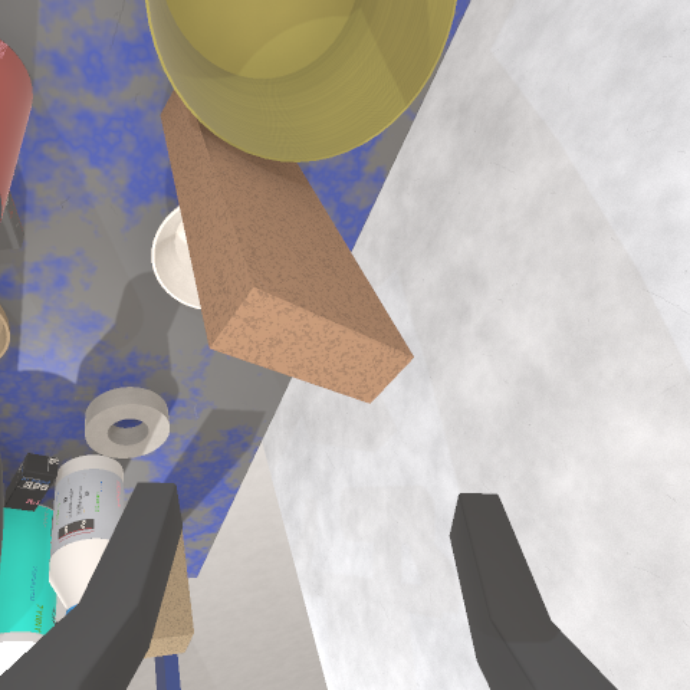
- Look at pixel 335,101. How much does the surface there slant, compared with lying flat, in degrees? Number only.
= 84
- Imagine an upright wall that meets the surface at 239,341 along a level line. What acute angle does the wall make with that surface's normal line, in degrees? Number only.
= 0
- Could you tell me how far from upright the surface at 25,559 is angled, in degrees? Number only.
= 0
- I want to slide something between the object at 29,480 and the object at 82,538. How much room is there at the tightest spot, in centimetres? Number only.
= 0.5
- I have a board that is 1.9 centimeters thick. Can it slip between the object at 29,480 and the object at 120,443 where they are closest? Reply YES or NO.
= YES
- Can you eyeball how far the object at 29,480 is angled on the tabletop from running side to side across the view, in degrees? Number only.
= 51
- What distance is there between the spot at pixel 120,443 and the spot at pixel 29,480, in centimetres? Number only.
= 7.9
